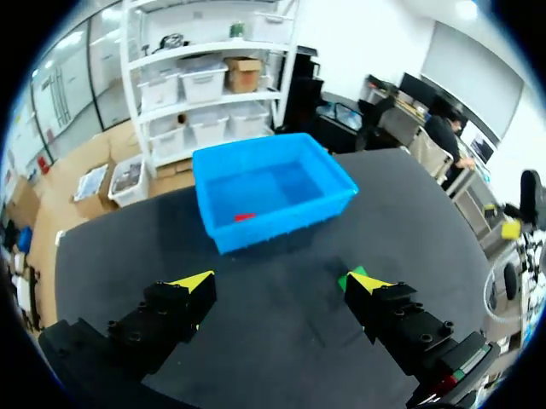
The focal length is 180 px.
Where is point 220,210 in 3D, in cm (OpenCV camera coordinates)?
(-9.9, 0.2, 28.4)

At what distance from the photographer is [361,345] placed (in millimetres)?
181

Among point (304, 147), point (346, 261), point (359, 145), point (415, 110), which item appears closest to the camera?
point (346, 261)

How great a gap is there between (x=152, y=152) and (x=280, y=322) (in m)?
1.487

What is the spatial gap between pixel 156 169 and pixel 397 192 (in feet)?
5.214

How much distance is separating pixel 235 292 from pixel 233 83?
4.221 ft

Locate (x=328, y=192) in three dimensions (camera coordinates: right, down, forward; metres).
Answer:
(0.088, -0.031, 0.325)

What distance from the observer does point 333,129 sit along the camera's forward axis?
100.0 centimetres

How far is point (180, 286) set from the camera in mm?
76

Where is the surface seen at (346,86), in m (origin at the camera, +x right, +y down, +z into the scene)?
(0.814, -1.507, 1.737)

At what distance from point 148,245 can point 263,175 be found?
24.8cm

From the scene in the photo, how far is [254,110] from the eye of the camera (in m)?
1.315

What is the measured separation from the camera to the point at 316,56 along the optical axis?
3.896 feet

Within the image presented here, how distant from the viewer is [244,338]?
177 millimetres

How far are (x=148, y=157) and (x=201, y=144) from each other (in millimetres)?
453

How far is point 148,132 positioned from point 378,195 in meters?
1.478

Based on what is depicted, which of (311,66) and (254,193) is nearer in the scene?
(254,193)

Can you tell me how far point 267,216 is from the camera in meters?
0.210

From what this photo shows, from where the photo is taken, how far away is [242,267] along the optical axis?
237 millimetres

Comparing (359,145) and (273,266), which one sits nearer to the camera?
(273,266)

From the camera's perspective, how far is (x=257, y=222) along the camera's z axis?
0.205 meters

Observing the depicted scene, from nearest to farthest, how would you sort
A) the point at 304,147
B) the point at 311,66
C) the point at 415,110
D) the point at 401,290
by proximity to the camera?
the point at 401,290 → the point at 304,147 → the point at 311,66 → the point at 415,110
